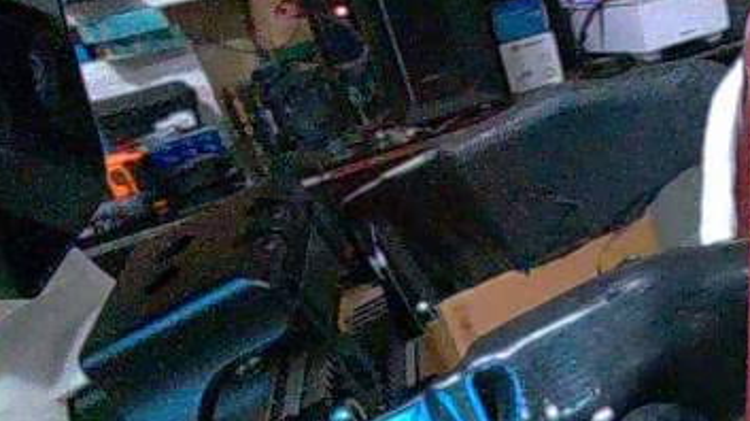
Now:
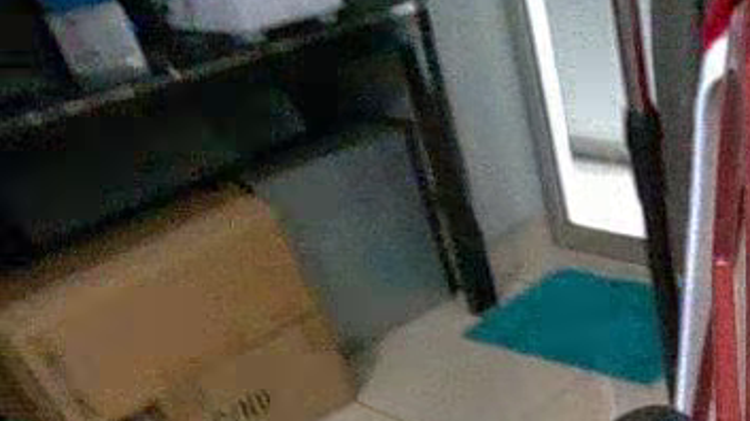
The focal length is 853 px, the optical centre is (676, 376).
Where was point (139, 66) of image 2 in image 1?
[559, 84]
